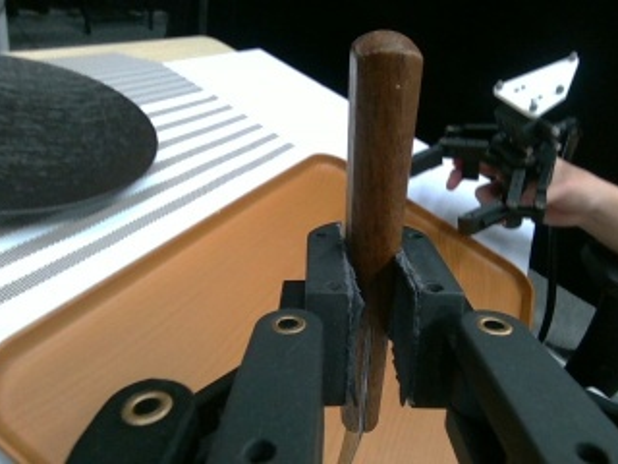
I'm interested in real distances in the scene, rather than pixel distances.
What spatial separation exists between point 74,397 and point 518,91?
15.48 inches

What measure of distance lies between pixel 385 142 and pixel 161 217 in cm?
28.2

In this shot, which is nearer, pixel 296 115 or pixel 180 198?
pixel 180 198

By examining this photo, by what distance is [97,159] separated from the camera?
0.335 meters

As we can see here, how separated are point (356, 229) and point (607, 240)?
41.3cm

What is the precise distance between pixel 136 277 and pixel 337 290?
8.89 inches

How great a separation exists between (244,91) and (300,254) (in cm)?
29.8

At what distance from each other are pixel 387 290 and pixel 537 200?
1.038 ft

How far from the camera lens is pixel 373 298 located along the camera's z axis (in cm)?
9.3

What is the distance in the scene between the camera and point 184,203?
0.348 meters

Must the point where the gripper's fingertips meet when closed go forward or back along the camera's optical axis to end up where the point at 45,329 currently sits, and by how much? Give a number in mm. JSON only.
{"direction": "forward", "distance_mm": 111}

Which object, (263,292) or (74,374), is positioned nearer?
(74,374)

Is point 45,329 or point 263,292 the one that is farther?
point 263,292

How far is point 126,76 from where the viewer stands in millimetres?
475

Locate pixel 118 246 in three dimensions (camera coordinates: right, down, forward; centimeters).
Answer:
(-13.0, 1.0, 29.3)

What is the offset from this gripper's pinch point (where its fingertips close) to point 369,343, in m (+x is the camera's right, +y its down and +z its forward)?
(-0.001, 0.018, -0.016)

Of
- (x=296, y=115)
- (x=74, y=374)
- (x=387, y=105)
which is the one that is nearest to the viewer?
(x=387, y=105)

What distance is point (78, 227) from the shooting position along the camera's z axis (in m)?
0.293

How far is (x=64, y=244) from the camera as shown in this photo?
27.9 cm

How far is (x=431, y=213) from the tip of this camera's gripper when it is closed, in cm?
35.8

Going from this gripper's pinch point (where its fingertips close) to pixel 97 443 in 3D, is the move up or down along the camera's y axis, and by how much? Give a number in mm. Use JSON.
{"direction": "down", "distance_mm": 17}

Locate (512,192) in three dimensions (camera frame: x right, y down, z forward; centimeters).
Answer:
(18.0, -3.5, 36.1)

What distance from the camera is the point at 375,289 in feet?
0.303

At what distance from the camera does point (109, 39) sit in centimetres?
209.2

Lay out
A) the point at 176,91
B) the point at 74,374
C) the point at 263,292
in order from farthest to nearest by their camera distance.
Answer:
1. the point at 176,91
2. the point at 263,292
3. the point at 74,374

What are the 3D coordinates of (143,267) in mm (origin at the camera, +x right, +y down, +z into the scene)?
(-106, 23, 275)

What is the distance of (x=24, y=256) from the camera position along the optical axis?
0.861 feet
